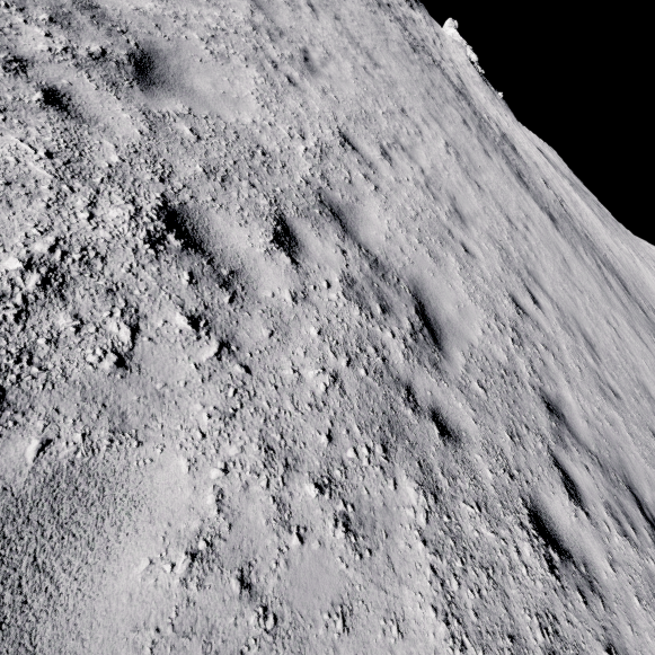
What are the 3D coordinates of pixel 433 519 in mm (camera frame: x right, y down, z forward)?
(769, 1377, 2628)

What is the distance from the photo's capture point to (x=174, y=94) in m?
3.82

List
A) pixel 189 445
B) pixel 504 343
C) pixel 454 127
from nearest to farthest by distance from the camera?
pixel 189 445, pixel 504 343, pixel 454 127

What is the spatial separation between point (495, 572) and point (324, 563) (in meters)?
1.52

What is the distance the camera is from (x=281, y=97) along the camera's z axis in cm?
532

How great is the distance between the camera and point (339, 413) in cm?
268

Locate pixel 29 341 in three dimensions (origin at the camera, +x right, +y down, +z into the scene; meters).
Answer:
(-1.44, 0.06, 1.81)

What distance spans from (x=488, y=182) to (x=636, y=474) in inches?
322

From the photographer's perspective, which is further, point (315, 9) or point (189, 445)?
point (315, 9)

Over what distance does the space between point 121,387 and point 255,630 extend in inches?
51.5

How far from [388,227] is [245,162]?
2.14 meters

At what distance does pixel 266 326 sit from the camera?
2.74 meters

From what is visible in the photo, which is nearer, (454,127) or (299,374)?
(299,374)

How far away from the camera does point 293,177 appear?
4.32 meters

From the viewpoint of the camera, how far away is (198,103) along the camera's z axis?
13.2 feet

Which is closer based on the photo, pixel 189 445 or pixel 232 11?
pixel 189 445

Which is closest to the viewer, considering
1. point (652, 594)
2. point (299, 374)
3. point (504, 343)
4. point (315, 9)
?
point (299, 374)

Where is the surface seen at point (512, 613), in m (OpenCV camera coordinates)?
(1.30, 2.00, 2.56)

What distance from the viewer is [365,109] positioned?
7.36 metres

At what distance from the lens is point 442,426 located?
10.8 ft

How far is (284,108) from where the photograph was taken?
518 cm

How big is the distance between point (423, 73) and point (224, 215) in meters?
14.0

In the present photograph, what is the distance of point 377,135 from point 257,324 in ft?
19.1
